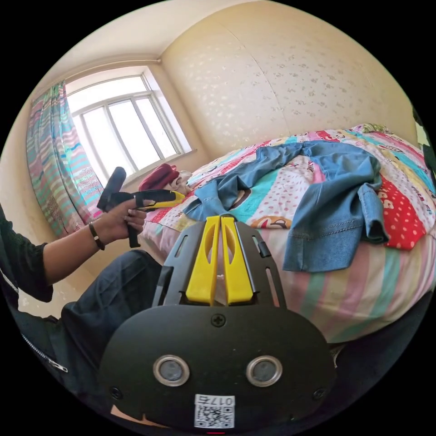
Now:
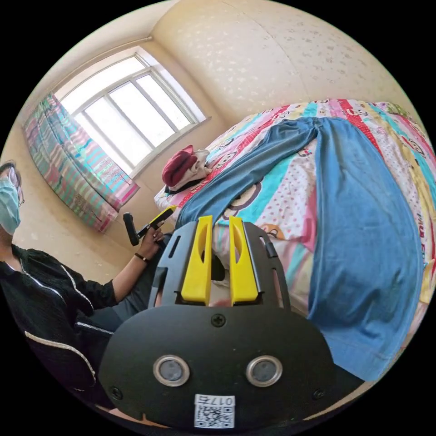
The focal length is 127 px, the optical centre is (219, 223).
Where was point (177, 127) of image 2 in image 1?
[163, 154]
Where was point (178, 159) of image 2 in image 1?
[160, 171]
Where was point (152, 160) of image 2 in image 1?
[132, 181]
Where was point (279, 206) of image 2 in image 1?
[278, 201]
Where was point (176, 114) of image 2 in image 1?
[165, 142]
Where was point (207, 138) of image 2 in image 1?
[190, 168]
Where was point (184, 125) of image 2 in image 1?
[170, 154]
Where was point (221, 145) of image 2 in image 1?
[204, 172]
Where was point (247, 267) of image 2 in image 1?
moved
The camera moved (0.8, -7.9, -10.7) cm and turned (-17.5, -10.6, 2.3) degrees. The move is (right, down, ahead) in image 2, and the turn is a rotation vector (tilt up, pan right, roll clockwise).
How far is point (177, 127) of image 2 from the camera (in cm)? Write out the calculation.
Match in image 1: (163, 154)
Lens distortion: too large to triangulate
Depth: about 163.5 cm
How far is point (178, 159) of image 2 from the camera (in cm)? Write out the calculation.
Match in image 1: (160, 171)
Lens distortion: too large to triangulate
Depth: about 66.0 cm
